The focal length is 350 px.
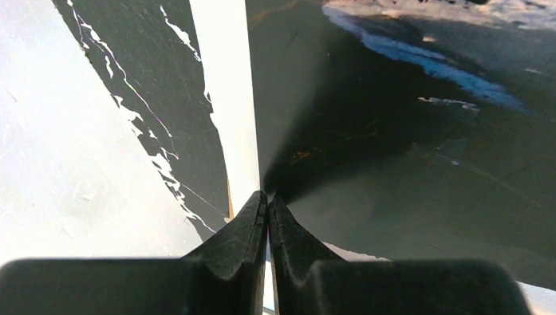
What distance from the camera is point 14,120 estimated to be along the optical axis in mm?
166

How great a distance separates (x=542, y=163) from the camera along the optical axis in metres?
0.081

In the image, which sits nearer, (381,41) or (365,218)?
(381,41)

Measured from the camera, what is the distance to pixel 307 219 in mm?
153

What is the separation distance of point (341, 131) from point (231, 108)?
0.129 feet

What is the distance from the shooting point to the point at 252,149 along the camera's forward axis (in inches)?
5.18

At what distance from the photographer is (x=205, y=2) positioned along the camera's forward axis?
3.58 inches

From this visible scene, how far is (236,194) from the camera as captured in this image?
0.547 ft

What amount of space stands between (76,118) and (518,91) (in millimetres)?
207

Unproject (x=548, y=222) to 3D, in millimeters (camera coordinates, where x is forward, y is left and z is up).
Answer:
(93, -73, -17)

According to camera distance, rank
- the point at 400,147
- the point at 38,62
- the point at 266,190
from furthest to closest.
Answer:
the point at 38,62 → the point at 266,190 → the point at 400,147

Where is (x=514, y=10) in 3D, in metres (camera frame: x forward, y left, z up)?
(0.062, -0.042, 0.026)

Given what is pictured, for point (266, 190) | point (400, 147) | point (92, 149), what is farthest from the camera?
point (92, 149)

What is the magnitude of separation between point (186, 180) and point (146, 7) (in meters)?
0.098

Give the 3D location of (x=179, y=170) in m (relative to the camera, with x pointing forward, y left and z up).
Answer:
(0.176, 0.051, -0.007)

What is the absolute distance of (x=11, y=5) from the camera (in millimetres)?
156

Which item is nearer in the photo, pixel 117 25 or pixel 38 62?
pixel 117 25

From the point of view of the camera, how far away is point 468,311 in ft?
0.100

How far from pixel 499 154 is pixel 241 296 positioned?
0.070 m

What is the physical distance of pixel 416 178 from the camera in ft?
0.338

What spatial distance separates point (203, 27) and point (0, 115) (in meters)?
0.128

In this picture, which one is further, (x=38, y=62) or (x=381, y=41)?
(x=38, y=62)
